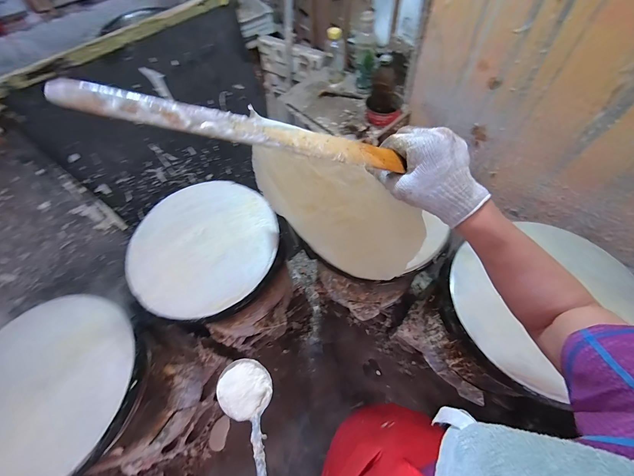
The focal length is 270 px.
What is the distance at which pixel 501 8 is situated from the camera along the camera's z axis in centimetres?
62.2

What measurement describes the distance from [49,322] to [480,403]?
1063 mm

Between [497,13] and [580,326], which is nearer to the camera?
[580,326]

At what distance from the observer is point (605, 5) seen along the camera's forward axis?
0.499 meters

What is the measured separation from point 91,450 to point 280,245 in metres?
0.552

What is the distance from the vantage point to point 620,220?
2.231 ft

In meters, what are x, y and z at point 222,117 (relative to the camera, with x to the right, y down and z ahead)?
(-0.082, -0.105, 0.237)

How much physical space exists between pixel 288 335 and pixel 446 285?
1045 mm

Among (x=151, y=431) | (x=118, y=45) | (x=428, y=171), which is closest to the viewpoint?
(x=428, y=171)

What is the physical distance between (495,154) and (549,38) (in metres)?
0.318

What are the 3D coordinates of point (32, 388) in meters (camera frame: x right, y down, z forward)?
(-0.599, 0.318, 0.573)

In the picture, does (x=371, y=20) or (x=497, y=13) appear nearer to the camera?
(x=497, y=13)

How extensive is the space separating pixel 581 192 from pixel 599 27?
37.2 centimetres

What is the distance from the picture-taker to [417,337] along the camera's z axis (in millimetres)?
951

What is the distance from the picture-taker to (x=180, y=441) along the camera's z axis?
42.57 inches

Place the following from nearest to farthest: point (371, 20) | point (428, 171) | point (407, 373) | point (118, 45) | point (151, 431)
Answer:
point (428, 171) → point (118, 45) → point (151, 431) → point (371, 20) → point (407, 373)

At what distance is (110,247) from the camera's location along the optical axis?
0.837 m

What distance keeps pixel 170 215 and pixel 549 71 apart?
39.53 inches

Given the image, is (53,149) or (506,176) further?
(506,176)

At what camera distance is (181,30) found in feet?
2.249

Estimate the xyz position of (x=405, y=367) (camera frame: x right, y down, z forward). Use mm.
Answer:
(456, 667, 1401)

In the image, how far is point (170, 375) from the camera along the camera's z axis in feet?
2.424

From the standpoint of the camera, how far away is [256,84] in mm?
910
